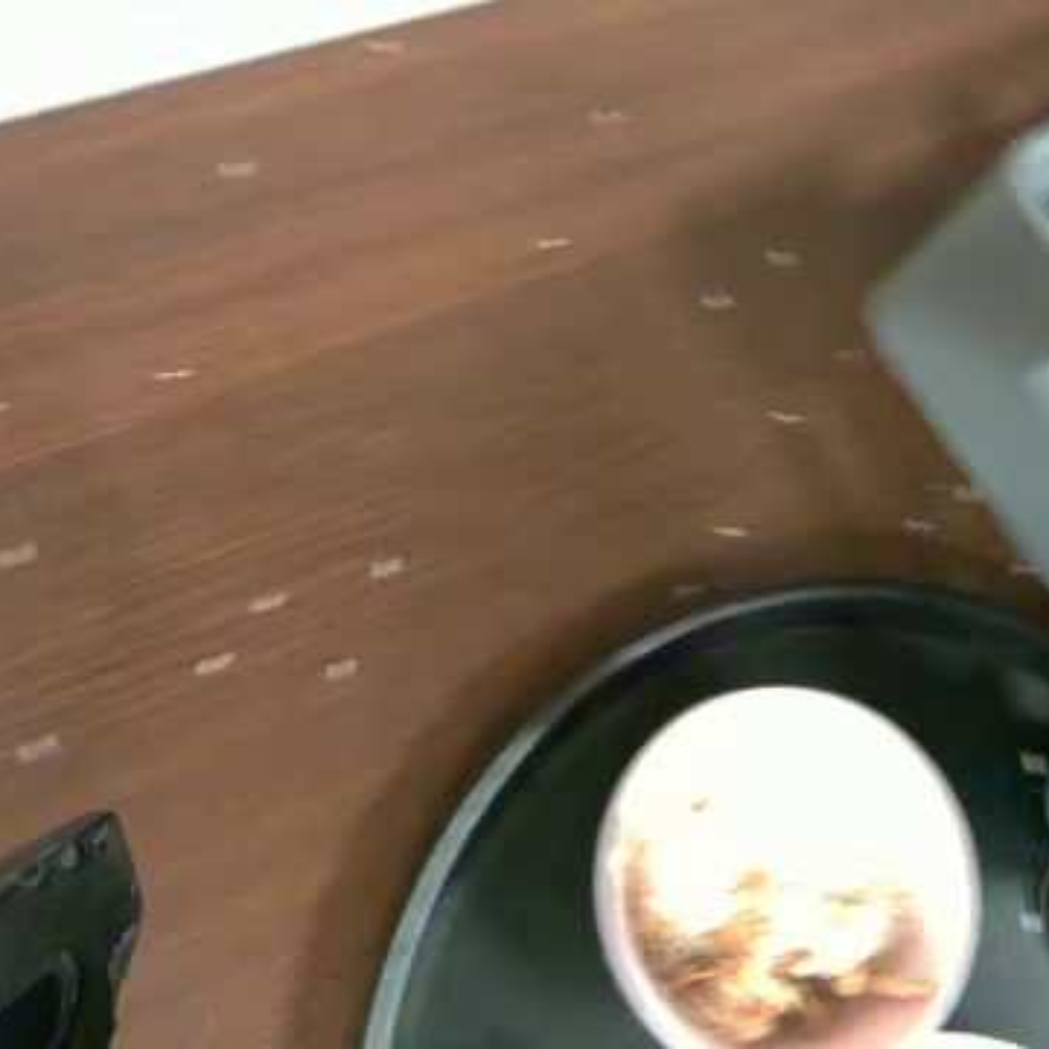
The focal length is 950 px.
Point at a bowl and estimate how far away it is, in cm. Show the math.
Location: (788, 878)
Endpoints: (595, 866), (977, 866)
Apparent size = 977 - 595 = 382 px
Physical size ~ 12.4 cm
Distance from the camera = focal length * physical size / apparent size = 950 * 12.4 / 382 = 30.8 cm
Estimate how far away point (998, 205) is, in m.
0.343
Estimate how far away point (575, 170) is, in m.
0.423
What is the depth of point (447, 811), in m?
0.330
